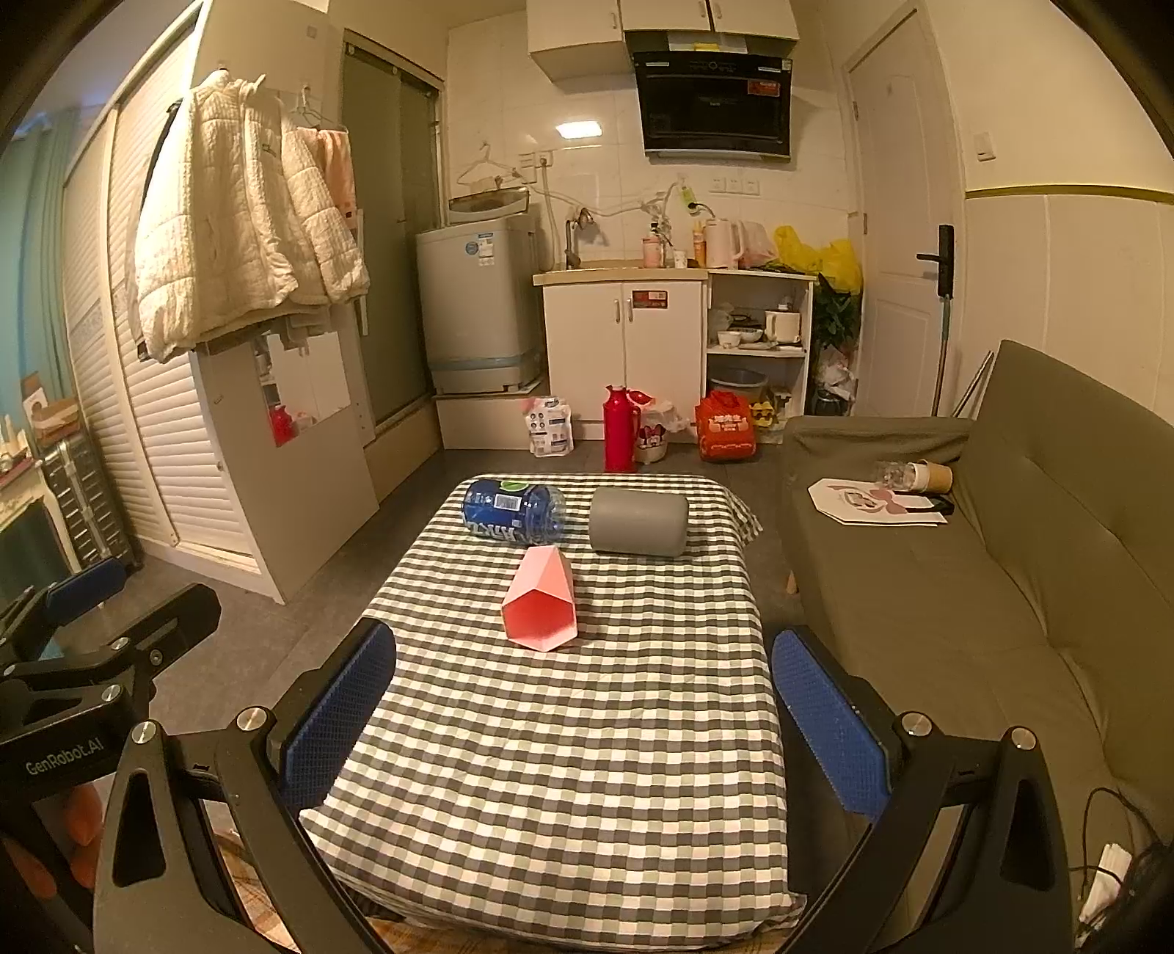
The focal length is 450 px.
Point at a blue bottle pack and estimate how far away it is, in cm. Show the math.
Position in the image: (515, 511)
Edge pixels: (463, 504), (564, 518)
Span in pixels = √((564 − 463)² + (518 − 504)²) = 102 px
Actual span ≈ 12.1 cm
Distance = focal length × actual span / span in pixels = 450 × 12.1 / 102 = 53.4 cm
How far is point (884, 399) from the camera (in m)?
1.626
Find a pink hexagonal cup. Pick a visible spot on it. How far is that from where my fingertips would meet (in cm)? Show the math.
Where the fingertips would meet: pixel (591, 618), depth ≈ 12.9 cm
Pink hexagonal cup: pixel (540, 621), depth ≈ 37.5 cm
Ahead = object depth − fingertip depth = 37.5 − 12.9 = 24.6 cm
Right of the fingertips ≈ -4.2 cm
Down from the fingertips ≈ 7.3 cm
Straight-line distance = √(ahead² + right² + down²) = √(24.6² + (-4.2)² + 7.3²) = 26.0 cm
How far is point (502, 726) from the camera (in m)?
0.316
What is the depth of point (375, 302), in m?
1.607
